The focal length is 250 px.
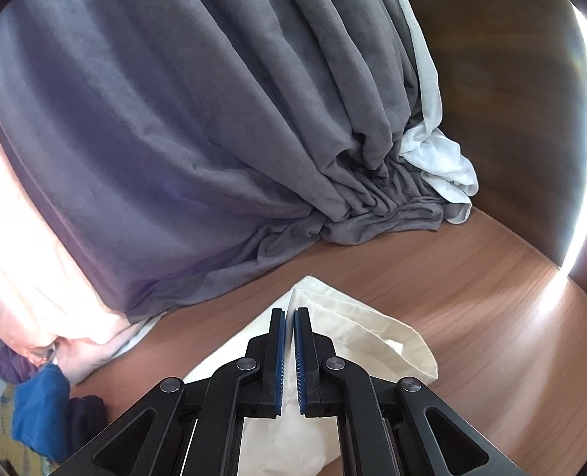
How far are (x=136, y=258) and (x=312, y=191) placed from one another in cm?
30.1

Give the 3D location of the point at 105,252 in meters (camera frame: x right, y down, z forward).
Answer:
(-0.301, 0.021, 0.318)

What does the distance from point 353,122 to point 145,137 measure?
0.256 metres

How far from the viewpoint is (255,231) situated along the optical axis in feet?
1.597

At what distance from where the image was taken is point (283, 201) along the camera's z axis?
398 mm

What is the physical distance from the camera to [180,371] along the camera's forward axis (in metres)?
0.357

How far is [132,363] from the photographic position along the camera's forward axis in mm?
400

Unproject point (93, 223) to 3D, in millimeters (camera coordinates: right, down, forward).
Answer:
(-299, -25, 286)

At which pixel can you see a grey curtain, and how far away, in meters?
(164, 131), 0.276 meters

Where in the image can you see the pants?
(366, 333)

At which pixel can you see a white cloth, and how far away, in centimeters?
(439, 160), 34.1 centimeters

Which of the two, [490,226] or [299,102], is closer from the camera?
[299,102]

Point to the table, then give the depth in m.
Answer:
[467,272], 0.309 m

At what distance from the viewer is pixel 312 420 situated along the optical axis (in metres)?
0.221

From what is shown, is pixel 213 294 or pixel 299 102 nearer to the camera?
pixel 299 102

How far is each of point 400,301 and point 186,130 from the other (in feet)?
1.262

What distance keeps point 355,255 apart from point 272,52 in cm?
33.5

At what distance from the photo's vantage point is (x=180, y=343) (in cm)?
40.7

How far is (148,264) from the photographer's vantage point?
1.217 ft

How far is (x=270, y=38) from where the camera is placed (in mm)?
189

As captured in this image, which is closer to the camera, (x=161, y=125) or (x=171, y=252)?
(x=161, y=125)
